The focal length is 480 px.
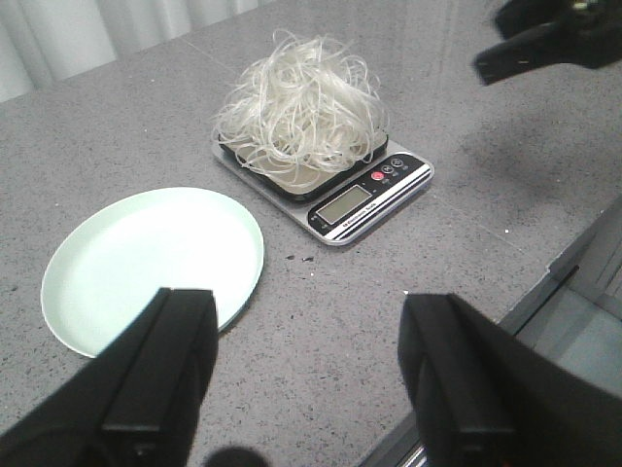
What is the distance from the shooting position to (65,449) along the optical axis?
0.215 ft

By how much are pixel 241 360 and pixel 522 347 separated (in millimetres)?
300

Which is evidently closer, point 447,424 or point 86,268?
point 447,424

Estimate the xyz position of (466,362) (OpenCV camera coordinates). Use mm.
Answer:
(29, 28, 89)

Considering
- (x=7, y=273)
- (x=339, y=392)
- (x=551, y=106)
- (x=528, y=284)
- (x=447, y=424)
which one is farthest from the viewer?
(x=551, y=106)

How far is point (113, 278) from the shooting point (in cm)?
41.1

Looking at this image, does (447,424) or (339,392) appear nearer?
(447,424)

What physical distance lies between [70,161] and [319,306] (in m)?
0.347

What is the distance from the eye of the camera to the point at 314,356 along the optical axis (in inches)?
14.07

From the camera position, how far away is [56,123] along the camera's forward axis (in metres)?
0.603

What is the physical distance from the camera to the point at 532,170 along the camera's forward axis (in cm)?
49.3

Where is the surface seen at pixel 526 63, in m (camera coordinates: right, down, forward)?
(0.141, -0.098, 0.317)

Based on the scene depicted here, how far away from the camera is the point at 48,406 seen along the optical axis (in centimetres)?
7.4

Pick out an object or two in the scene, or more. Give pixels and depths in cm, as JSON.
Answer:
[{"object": "vermicelli", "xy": [299, 108], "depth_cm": 43.6}]

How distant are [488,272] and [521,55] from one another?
17.8 cm

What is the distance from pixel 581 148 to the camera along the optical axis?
515 mm

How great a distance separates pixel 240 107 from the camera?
18.57 inches

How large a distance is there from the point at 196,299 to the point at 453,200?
15.71 inches
